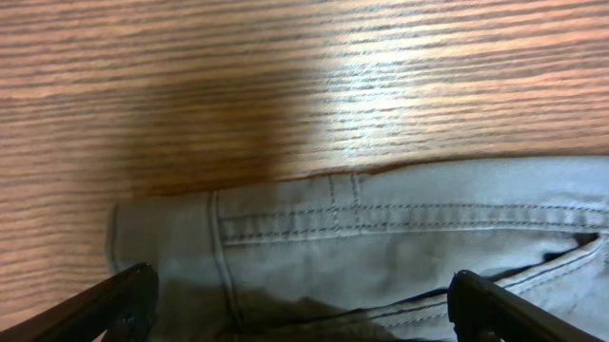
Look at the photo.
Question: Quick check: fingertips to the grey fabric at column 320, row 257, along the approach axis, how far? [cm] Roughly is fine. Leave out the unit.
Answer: 3

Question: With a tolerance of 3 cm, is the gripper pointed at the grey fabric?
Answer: Yes

